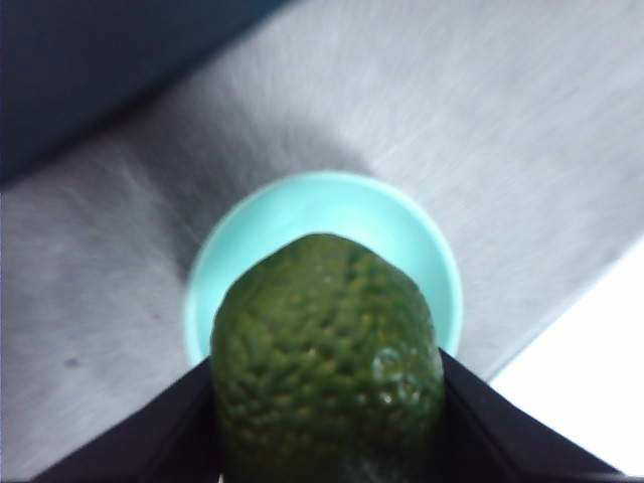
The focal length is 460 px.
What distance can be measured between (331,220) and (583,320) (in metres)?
0.186

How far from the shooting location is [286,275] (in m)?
0.089

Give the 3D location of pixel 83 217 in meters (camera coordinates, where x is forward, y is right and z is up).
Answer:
(0.228, -0.123, 0.012)

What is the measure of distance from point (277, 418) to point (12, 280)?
203 millimetres

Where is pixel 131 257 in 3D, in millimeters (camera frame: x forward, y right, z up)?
(233, -101, -8)

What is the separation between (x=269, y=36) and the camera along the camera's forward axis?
25.2cm

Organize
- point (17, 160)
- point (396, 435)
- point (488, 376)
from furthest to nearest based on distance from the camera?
1. point (488, 376)
2. point (17, 160)
3. point (396, 435)

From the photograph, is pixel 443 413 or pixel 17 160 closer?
pixel 443 413

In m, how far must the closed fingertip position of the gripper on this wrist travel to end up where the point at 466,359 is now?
0.177

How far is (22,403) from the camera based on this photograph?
221mm

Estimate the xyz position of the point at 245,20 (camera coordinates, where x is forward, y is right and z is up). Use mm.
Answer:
(247, -46, 119)

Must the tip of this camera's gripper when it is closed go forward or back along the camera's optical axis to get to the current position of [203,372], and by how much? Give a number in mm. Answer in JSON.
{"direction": "back", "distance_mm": 22}

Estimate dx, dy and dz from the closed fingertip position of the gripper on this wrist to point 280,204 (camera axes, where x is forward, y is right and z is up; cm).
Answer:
(9.1, -2.4, 4.7)

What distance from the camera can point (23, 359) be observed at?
0.726 ft

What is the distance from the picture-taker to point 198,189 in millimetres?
241

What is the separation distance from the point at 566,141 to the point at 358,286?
26.3 cm

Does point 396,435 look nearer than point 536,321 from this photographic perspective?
Yes

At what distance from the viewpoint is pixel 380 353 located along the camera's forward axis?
8.0 centimetres

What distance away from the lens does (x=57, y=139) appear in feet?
0.738

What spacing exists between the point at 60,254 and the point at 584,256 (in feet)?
0.994

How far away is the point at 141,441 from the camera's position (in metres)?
0.076

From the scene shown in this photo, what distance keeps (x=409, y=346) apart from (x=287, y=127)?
191 mm

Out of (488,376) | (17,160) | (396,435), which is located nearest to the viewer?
(396,435)

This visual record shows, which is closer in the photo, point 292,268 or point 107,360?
point 292,268

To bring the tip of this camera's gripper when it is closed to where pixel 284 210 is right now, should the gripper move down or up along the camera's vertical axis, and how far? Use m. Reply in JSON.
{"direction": "up", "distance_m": 0.045}

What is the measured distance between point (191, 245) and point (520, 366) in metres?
0.210

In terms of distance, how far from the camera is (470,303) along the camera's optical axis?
27.6 cm
